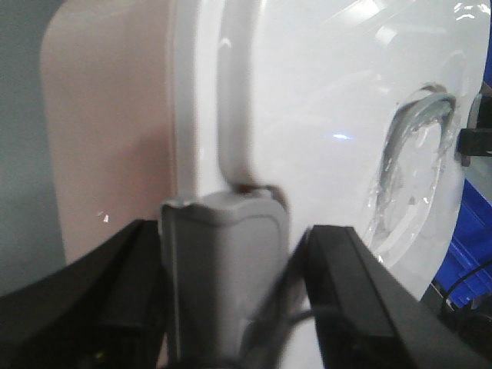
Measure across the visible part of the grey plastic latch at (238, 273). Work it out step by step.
Physical span ≈ 3.0 cm
Edges: (170, 278), (281, 271)
Span in pixels = √((281 − 170)² + (278 − 271)²) = 111 px
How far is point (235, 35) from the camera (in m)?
0.087
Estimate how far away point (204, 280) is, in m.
0.090
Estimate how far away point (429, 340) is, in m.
0.064
